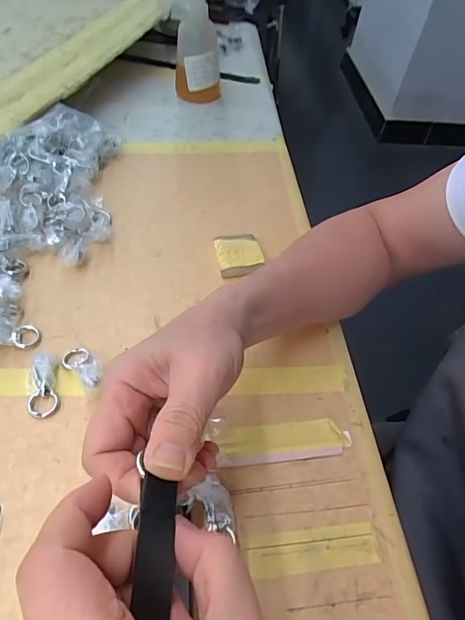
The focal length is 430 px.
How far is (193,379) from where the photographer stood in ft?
0.707

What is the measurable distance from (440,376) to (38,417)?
29.4 cm

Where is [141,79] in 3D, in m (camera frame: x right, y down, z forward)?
(-0.139, -0.351, 0.661)

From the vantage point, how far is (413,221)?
378mm

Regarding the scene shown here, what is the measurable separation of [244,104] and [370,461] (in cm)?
57.9

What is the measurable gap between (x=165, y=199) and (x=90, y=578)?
0.418 m

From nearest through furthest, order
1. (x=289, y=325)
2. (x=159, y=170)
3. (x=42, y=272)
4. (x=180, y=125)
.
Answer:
(x=289, y=325) < (x=42, y=272) < (x=159, y=170) < (x=180, y=125)

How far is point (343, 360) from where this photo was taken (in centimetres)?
36.7

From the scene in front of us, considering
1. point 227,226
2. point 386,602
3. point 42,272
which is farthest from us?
point 227,226

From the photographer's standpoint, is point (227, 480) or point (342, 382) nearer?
point (227, 480)

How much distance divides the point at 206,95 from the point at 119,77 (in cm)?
12.9

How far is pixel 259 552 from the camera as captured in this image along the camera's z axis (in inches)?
10.85

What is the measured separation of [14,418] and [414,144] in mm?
2506

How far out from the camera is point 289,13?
7.375 feet

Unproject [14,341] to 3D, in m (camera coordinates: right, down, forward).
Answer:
(-0.178, 0.026, 0.355)

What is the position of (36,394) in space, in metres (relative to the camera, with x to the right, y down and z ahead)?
(-0.149, 0.064, 0.329)

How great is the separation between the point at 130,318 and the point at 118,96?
1.331 feet

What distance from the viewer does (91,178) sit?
0.494 metres

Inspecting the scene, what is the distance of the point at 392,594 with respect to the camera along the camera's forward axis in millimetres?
263

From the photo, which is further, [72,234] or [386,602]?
[72,234]

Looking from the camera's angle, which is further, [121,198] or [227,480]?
[121,198]

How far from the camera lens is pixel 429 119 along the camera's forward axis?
2.229m

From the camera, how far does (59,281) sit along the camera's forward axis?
40.7cm
